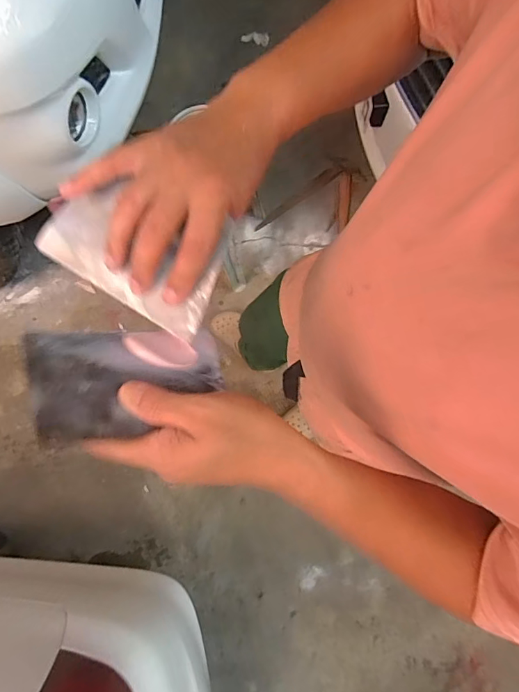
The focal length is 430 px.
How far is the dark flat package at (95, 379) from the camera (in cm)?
31.2
